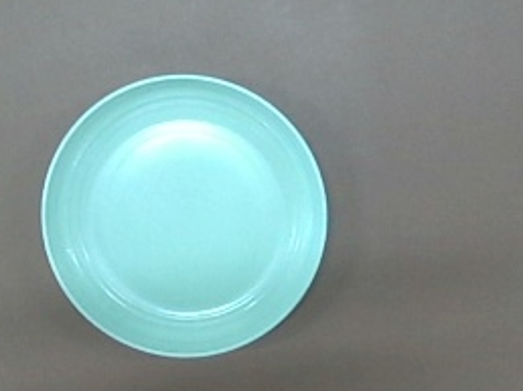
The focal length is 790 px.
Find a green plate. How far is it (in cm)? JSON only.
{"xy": [183, 197], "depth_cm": 56.2}
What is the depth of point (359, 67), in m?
0.56
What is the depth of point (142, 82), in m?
0.54
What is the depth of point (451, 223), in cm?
57.2
